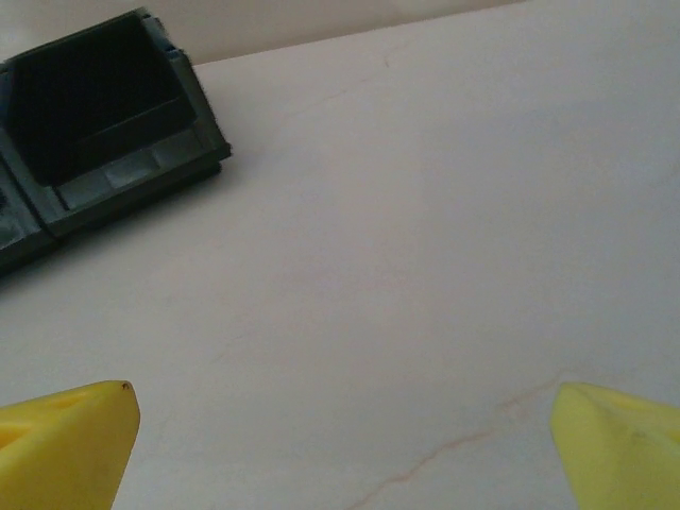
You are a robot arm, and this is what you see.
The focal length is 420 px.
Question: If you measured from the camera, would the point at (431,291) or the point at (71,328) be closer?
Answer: point at (431,291)

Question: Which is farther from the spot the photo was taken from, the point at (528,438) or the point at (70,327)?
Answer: point at (70,327)

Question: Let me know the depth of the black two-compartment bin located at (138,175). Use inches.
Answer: 10.3

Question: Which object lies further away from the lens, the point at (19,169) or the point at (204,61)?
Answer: point at (204,61)

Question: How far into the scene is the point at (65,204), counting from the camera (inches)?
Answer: 9.8

